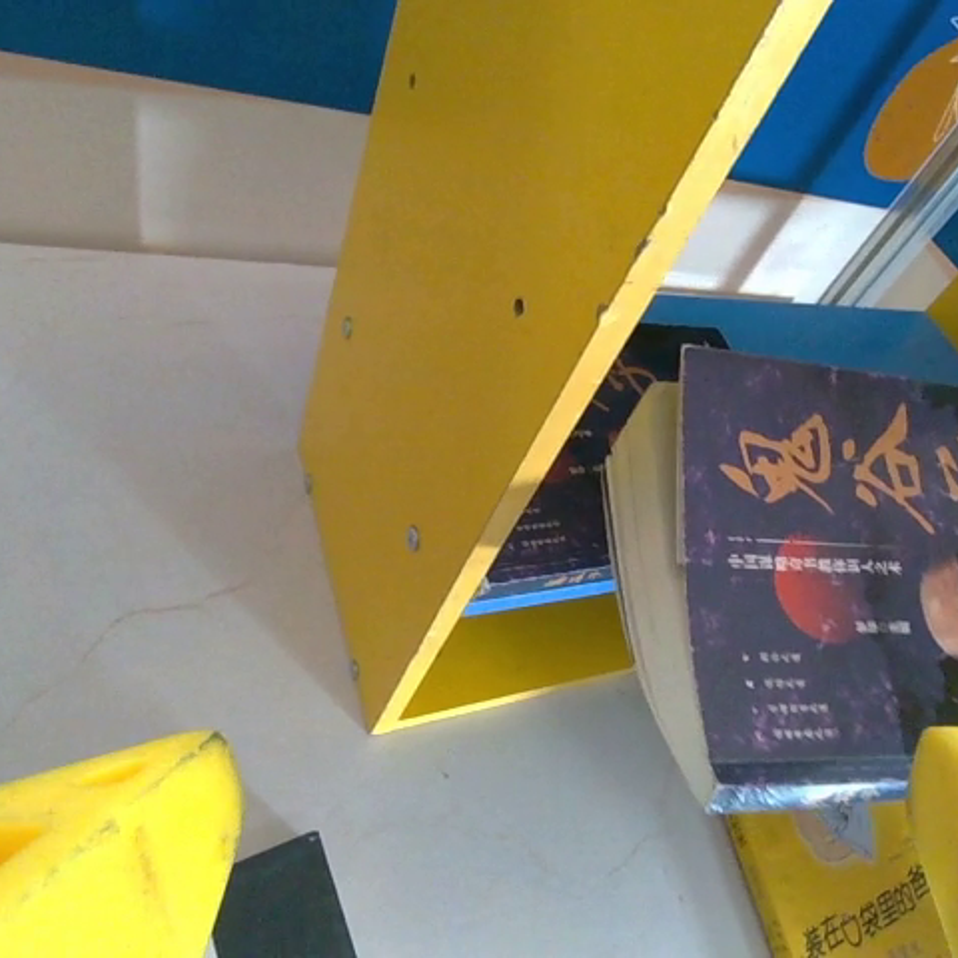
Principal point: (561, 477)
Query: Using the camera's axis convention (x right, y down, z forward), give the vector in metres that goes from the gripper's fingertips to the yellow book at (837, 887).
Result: (0.157, 0.201, 0.356)
